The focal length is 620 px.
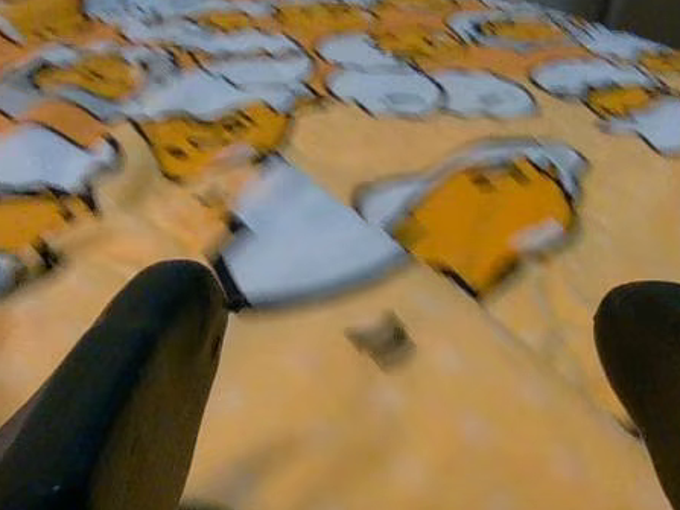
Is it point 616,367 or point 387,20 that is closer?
point 616,367

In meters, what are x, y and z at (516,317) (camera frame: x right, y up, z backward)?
(0.084, -0.030, -0.291)

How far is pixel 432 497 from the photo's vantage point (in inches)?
7.41

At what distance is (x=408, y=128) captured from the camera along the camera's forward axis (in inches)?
19.15

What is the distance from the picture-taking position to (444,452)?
0.196 m

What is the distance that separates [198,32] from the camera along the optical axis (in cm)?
71.7

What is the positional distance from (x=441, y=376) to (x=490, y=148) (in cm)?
27.6

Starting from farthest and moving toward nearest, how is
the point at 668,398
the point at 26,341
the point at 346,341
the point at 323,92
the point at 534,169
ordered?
the point at 323,92 > the point at 534,169 > the point at 26,341 > the point at 346,341 > the point at 668,398

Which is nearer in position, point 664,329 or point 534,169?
point 664,329

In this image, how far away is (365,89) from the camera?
0.566 meters

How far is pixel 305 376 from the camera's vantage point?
0.671 ft

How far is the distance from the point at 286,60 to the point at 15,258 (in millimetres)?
406

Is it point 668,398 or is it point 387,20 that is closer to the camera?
point 668,398

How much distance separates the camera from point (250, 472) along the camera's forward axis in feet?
0.607

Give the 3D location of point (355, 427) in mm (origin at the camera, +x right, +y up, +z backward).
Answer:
(5, -55, -197)

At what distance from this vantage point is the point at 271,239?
24.2 cm

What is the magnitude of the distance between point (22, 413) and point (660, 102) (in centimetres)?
59.8

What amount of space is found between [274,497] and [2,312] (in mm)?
156

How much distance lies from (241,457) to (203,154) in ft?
0.961

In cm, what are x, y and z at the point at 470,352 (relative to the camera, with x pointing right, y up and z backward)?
(4.8, -3.6, -22.3)

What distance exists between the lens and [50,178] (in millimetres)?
395

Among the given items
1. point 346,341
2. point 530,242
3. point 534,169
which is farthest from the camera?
point 534,169

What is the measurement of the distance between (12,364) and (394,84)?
1.399 ft
